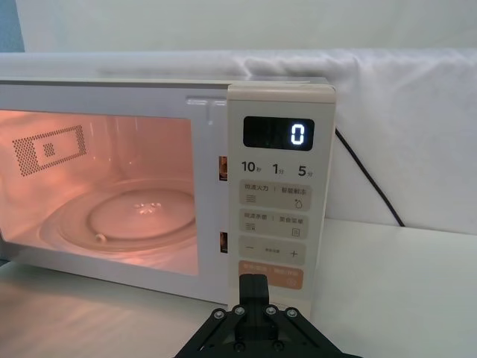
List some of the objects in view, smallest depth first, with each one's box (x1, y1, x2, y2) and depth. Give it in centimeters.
1. white cloth: [0, 49, 477, 234], 46.1 cm
2. white microwave oven: [0, 68, 335, 307], 54.8 cm

